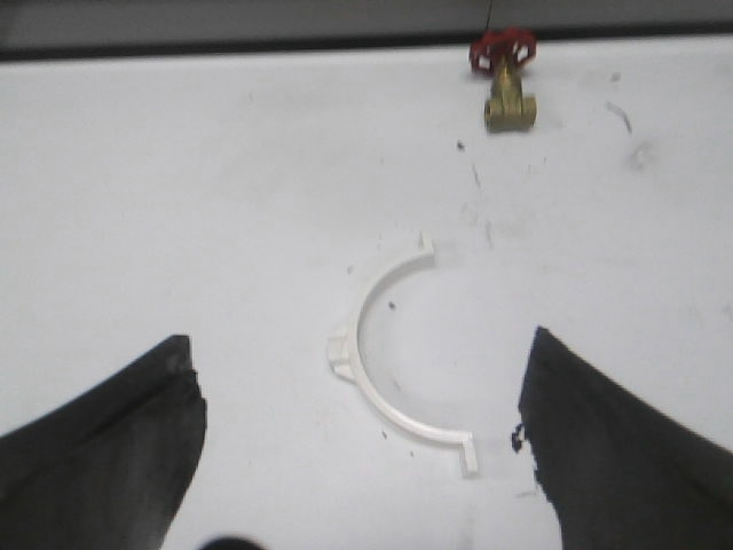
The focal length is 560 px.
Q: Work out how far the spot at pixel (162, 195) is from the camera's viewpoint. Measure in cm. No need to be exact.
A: Around 40 cm
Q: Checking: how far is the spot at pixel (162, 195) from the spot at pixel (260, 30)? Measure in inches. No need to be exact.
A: Around 7 in
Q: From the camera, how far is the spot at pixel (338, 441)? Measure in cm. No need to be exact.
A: Around 31 cm
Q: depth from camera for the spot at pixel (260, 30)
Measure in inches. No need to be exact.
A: Around 18 in
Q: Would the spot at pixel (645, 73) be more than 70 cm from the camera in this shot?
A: No
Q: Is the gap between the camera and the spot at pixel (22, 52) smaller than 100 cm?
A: Yes
